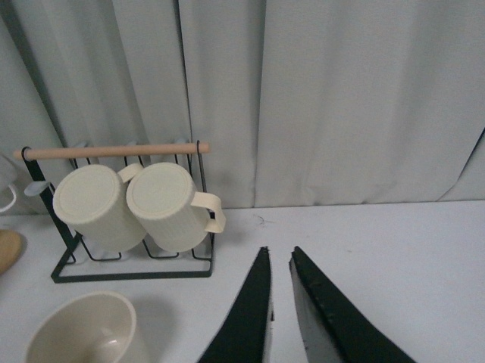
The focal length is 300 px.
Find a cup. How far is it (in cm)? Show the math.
Position in the image: (164, 200)
Opposite edges: (145, 228), (196, 190)
Span in the image = sqrt((196 - 145)^2 + (228 - 190)^2) = 64 px
Real span ≈ 7.3 cm
Distance from the camera = focal length * real span / span in the image = 300 * 7.3 / 64 = 34.2 cm
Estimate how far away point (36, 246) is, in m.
0.485
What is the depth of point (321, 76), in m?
0.382
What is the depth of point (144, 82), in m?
0.386
